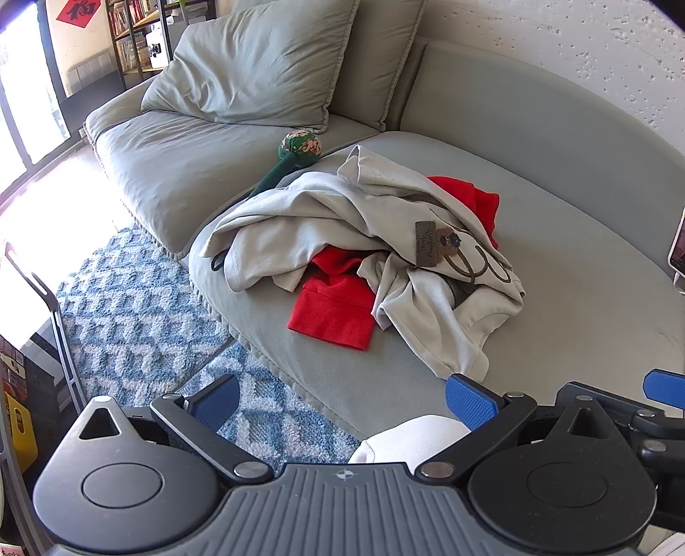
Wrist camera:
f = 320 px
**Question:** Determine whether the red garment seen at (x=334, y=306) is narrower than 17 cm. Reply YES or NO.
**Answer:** YES

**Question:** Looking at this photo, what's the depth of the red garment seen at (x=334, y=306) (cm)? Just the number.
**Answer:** 31.4

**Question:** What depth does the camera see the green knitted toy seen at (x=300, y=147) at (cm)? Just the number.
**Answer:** 54.5

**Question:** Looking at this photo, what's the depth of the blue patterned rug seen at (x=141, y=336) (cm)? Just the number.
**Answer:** 72.2

